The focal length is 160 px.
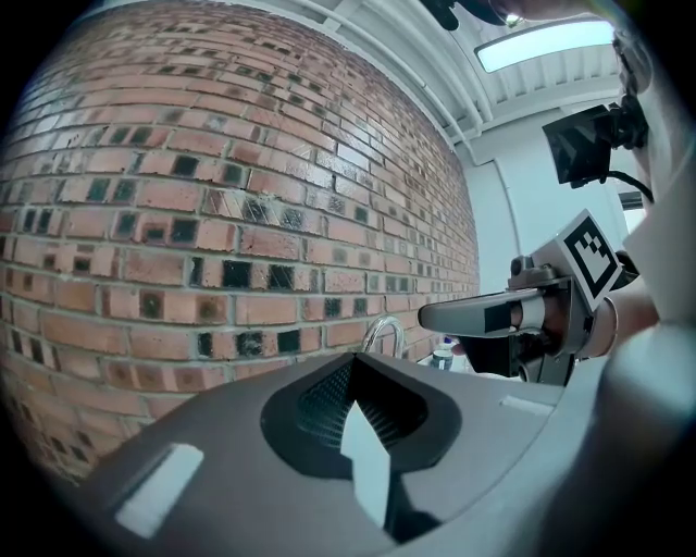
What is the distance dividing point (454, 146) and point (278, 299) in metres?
2.173

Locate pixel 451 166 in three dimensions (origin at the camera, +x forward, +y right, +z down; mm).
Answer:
(1073, 829, -889)

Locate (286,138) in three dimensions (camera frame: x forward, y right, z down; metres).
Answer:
(0.300, -0.147, -0.316)

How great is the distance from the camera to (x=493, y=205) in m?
1.151

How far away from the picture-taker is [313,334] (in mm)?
328

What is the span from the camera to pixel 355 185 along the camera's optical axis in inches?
16.43

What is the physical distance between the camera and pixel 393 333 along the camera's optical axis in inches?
18.97

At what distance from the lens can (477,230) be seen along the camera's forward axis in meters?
1.261

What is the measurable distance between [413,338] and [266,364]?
48.3 cm

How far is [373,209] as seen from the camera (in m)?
0.455

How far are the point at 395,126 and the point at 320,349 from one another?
3.064 ft

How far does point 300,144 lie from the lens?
32.1 cm

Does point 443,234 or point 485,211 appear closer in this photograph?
point 443,234

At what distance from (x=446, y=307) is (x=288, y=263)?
272mm

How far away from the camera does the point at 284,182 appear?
0.300m

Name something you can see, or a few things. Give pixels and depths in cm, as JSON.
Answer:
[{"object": "brick wall", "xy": [218, 217], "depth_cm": 22.7}]

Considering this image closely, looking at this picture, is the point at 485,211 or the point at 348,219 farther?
the point at 485,211

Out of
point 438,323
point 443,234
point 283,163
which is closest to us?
point 438,323
